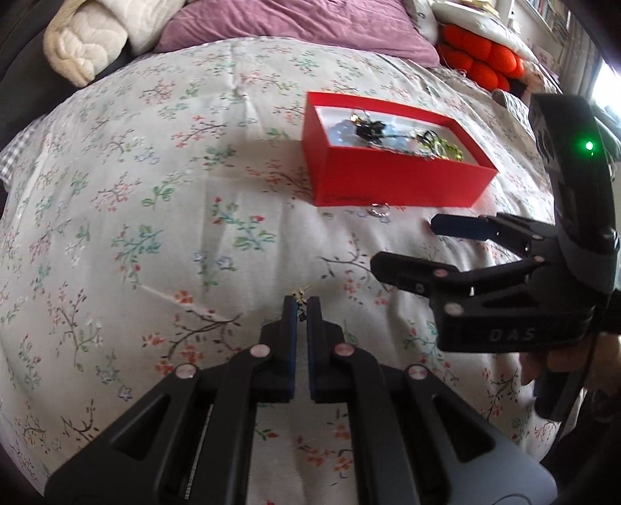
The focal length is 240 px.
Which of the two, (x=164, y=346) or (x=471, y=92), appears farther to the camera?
(x=471, y=92)

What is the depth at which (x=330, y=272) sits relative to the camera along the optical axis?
0.150 metres

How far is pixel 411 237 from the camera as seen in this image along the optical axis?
175 millimetres

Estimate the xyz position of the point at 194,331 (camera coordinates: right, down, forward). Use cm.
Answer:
(-5.9, 4.8, 11.7)

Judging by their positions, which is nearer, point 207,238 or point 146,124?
point 207,238

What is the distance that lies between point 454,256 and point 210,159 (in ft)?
0.749

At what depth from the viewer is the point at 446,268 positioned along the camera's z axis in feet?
0.325

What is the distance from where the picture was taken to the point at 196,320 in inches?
4.77

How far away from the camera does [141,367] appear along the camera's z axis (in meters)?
0.099

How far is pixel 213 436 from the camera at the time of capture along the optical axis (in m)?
0.040

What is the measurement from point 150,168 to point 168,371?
6.94 inches

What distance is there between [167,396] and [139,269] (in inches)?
4.31

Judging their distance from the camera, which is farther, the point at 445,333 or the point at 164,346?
the point at 164,346

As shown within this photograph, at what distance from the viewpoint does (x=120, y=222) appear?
0.492 feet

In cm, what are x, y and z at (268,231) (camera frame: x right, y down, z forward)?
(-2.1, -0.9, 16.1)

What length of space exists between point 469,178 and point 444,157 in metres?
0.032

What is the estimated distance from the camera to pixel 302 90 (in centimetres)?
28.0

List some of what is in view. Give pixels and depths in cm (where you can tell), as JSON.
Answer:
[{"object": "floral bedspread", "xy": [155, 202], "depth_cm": 16.2}, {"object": "purple pillow", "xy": [295, 20]}, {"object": "cream blanket", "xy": [85, 46]}, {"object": "orange cushion", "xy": [481, 55]}, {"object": "small gold earring", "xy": [300, 295]}, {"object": "red box", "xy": [392, 176], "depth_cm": 16.3}]
